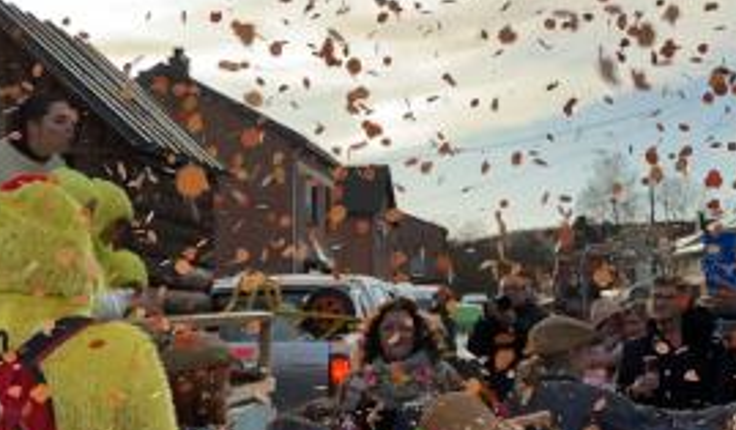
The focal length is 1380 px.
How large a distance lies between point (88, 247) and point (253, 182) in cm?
5261

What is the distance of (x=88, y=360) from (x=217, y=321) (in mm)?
7567

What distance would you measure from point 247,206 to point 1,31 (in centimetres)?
3023

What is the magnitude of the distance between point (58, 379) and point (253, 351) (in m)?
9.96

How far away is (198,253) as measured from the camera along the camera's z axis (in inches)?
946

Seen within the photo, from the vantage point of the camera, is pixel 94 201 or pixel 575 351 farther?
pixel 575 351

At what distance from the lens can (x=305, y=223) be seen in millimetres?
54053

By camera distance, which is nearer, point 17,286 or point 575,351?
point 17,286

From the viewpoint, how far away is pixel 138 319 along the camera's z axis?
6.03 metres

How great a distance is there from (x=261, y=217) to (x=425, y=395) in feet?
151

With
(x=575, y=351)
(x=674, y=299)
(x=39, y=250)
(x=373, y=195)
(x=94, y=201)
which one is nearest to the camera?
(x=39, y=250)

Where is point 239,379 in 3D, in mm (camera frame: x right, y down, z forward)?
(-1072, 1364, 11396)

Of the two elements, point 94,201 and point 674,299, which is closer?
point 94,201

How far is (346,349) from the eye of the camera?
14.8m

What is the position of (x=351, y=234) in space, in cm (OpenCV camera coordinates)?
(-90, 100, 7243)

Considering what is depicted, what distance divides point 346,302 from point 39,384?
1335 centimetres

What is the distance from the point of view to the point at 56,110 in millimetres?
5918

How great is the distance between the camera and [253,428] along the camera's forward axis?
10.1 meters

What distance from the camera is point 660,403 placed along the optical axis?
9.72 m

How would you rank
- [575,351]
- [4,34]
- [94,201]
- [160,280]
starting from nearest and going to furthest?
[94,201] < [575,351] < [160,280] < [4,34]

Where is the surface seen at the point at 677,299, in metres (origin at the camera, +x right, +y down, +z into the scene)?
(2.25, 0.62, 10.23)

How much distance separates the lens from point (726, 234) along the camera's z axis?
20.6 m

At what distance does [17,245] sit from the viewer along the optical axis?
3572 millimetres
